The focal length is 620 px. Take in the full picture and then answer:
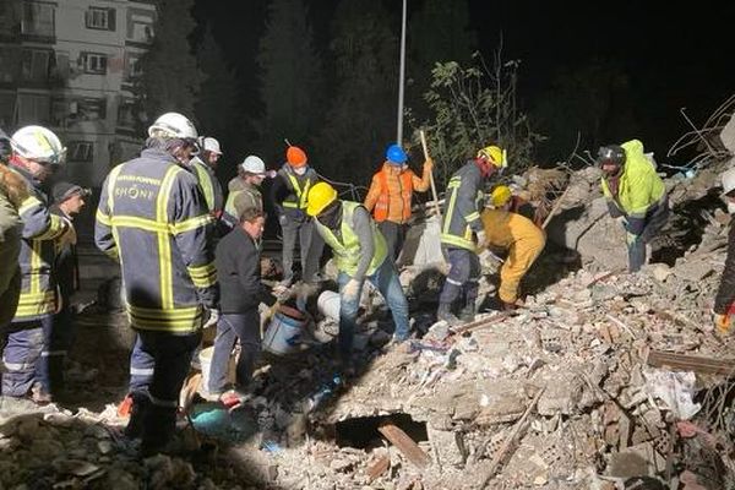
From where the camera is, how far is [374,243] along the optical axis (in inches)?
225

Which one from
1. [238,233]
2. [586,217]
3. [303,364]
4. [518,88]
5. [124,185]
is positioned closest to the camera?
[124,185]

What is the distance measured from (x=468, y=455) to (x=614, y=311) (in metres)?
2.28

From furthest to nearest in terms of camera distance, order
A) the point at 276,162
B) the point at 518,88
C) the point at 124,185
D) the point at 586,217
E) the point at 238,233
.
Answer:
the point at 276,162 > the point at 518,88 > the point at 586,217 > the point at 238,233 > the point at 124,185

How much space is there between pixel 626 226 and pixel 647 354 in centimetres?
207

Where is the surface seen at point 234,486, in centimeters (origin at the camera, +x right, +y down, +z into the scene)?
(-87, 158, 405)

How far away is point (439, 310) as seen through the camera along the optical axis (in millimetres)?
6809

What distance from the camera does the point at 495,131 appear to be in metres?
14.7

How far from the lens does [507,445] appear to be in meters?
5.19

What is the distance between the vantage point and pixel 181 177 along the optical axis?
3525mm

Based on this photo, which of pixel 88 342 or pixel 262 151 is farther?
pixel 262 151

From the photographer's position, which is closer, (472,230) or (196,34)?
(472,230)

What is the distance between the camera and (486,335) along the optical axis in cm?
626

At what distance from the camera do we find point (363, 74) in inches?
1141

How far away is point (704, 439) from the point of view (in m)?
5.24

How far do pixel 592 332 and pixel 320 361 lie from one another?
268cm

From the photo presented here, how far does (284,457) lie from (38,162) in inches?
110

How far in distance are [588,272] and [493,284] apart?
4.01 feet

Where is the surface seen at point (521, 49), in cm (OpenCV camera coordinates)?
(720, -915, 2905)

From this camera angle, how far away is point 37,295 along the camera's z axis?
14.8 feet

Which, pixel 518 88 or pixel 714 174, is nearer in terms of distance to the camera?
pixel 714 174

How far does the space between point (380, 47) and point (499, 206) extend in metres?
23.6

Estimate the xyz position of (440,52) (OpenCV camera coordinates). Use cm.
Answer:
(313, -829, 2664)
